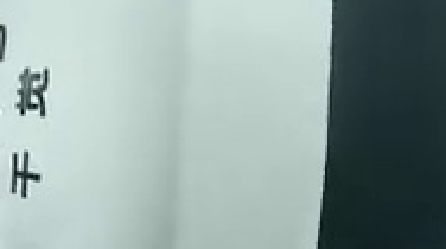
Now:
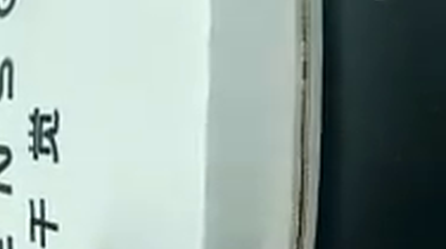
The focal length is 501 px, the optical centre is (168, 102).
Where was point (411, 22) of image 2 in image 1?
[346, 38]
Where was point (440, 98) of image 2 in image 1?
[365, 96]
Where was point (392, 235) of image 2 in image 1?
[328, 200]
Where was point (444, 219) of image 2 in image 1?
[368, 187]
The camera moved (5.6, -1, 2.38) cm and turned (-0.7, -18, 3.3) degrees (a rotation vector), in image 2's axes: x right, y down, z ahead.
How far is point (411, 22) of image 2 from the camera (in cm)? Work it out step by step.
Match in image 1: (346, 38)
Lens distortion: too large to triangulate
Estimated depth ~ 14.7 cm
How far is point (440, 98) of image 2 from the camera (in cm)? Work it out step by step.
Match in image 1: (365, 96)
Lens distortion: too large to triangulate
Estimated depth ~ 14.1 cm
